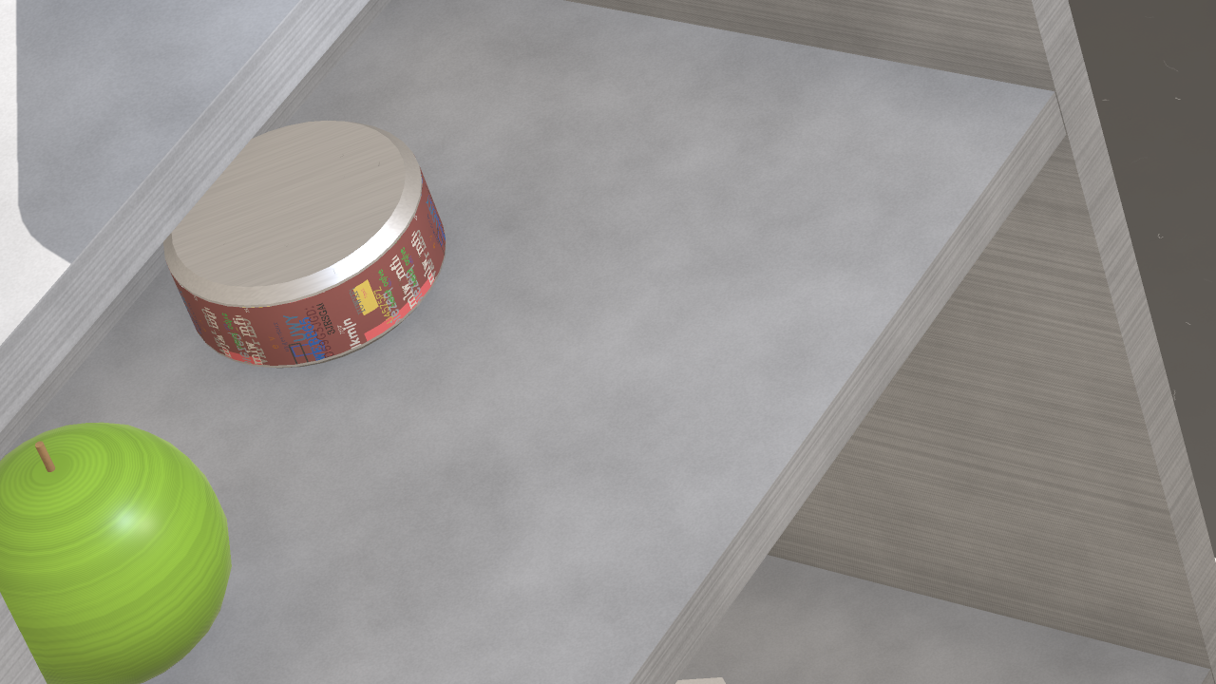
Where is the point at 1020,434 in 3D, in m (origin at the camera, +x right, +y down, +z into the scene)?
(0.141, 0.032, 1.597)

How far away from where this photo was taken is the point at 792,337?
1409 millimetres

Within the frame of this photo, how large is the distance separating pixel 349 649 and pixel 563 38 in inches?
10.73

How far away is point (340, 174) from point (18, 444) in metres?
0.132

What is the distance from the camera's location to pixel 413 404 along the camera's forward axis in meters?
1.434

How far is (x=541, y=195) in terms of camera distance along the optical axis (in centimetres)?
149.1

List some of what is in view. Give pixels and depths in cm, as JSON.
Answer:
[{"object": "can", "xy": [308, 245], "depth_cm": 144.7}]

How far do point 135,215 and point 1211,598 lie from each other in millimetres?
623

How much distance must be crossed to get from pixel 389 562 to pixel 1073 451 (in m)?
0.303

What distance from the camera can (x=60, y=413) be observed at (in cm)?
147.6

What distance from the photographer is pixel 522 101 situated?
5.016 feet

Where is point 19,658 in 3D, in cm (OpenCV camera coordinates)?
(-13.8, 7.4, 109.7)

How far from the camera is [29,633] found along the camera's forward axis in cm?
133.5

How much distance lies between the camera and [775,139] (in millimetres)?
1480

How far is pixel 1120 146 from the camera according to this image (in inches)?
73.89

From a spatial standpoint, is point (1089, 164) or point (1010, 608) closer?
point (1089, 164)

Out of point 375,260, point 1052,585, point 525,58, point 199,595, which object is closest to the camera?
point 199,595

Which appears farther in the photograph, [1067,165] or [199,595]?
[1067,165]
